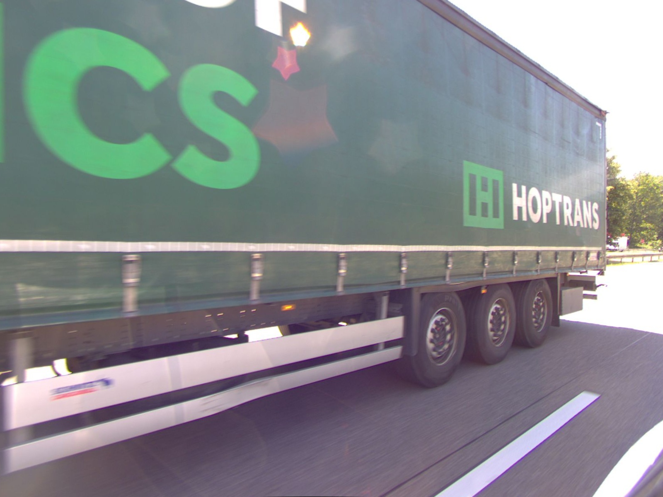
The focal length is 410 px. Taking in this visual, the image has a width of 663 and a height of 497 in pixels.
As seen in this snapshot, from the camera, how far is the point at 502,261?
16.6 ft

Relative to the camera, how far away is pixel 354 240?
10.4ft

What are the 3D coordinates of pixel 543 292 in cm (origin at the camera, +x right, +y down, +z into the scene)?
(316, 63, 630)

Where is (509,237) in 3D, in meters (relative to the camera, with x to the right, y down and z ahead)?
(2.22, -0.13, 5.24)

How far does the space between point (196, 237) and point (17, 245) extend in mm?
846

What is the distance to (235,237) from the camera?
2.48 m

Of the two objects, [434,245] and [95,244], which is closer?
[95,244]

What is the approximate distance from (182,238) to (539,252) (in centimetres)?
518

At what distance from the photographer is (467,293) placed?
5.70 meters

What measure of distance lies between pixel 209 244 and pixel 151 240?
34cm

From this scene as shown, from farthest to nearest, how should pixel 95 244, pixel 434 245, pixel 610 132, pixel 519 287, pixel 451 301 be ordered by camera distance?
1. pixel 610 132
2. pixel 451 301
3. pixel 519 287
4. pixel 434 245
5. pixel 95 244

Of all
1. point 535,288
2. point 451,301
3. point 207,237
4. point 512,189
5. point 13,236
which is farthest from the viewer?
point 451,301

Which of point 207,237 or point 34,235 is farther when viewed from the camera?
point 207,237

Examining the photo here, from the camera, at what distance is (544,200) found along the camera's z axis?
5931 mm

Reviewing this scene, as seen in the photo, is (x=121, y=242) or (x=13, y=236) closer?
(x=13, y=236)

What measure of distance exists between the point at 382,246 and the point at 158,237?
6.04 ft

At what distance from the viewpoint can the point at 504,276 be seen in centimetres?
510

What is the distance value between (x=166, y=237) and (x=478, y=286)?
419 centimetres

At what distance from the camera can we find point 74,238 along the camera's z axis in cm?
188

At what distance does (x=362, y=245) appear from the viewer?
326 cm

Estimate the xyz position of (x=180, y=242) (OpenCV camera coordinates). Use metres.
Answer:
(-0.84, -0.03, 2.26)

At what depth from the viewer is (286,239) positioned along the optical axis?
275cm

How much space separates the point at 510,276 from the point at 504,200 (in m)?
0.95
